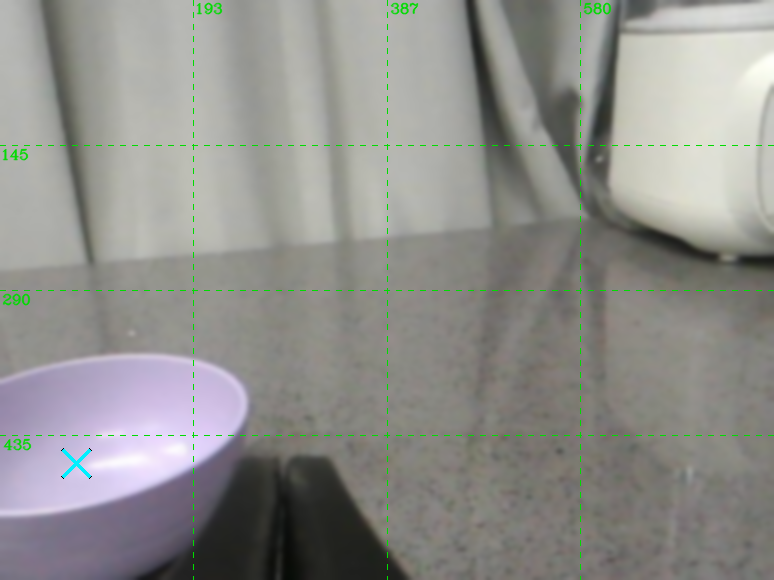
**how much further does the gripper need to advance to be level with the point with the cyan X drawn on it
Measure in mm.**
235 millimeters

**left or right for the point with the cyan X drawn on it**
Left

